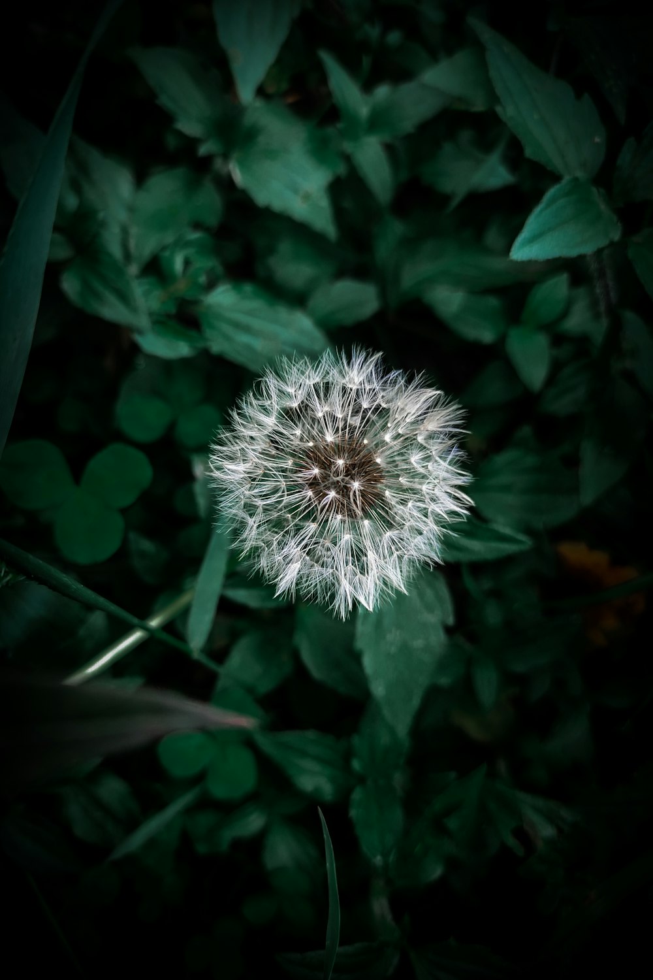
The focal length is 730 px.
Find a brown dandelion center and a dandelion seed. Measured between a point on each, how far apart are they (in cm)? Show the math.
Brown dandelion center: pixel (341, 476), depth ≈ 13.5 cm
Dandelion seed: pixel (341, 479), depth ≈ 13.5 cm
Difference across the image ≈ 0.1 cm
Depth difference = 13.5 − 13.5 = 0.0 cm
Straight-line distance = √(difference across the image² + depth difference²) = √(0.1² + 0.0²) = 0.1 cm
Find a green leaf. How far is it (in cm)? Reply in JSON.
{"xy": [403, 648], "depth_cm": 14.1}
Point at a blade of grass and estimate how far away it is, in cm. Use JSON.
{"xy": [209, 588], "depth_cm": 14.4}
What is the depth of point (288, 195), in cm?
15.1
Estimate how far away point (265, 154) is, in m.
0.150
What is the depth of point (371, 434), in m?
0.138
